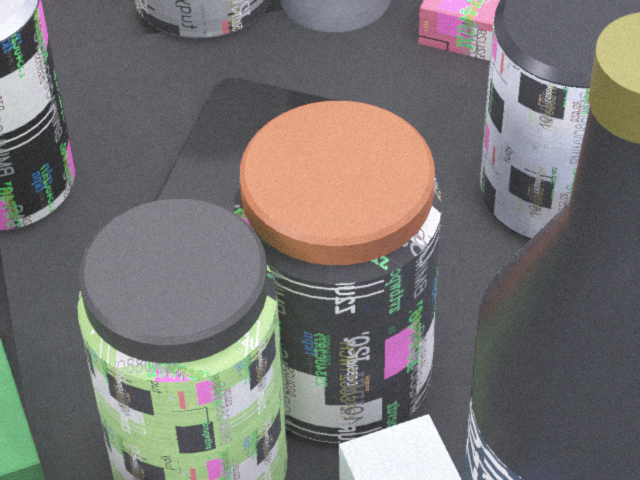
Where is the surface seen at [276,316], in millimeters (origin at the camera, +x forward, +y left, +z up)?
(592, 16, -28)

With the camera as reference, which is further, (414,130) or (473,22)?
(473,22)

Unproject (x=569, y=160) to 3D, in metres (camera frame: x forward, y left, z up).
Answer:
(0.705, -0.107, 0.034)

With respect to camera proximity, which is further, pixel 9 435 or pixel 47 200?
pixel 47 200

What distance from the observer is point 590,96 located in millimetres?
415

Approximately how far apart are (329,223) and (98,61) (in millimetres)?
285

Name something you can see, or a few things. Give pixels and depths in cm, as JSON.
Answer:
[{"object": "jar", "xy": [184, 344], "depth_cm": 55.8}]

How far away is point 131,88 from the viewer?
0.824m

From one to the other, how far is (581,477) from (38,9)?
33.1 centimetres

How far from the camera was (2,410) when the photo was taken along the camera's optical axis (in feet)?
2.196

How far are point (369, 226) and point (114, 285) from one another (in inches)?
3.68

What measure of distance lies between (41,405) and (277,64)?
0.748ft

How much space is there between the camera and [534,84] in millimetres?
679

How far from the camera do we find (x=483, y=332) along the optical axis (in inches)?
19.25

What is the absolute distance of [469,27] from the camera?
2.685 feet

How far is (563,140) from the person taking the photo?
696 mm

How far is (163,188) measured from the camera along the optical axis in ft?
2.526

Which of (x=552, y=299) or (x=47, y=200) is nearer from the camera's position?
(x=552, y=299)
